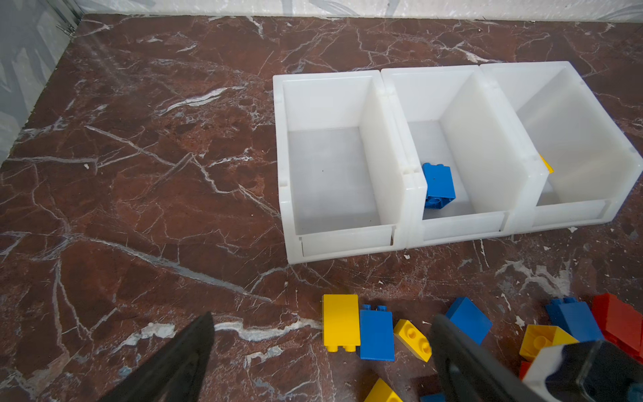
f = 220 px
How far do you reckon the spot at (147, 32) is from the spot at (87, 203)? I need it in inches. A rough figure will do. 11
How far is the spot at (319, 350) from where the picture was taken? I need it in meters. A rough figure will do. 0.22
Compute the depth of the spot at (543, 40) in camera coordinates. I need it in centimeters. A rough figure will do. 42
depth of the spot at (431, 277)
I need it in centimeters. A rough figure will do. 25
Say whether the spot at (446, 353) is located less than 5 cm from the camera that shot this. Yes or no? no
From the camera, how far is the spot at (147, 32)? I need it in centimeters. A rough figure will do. 38
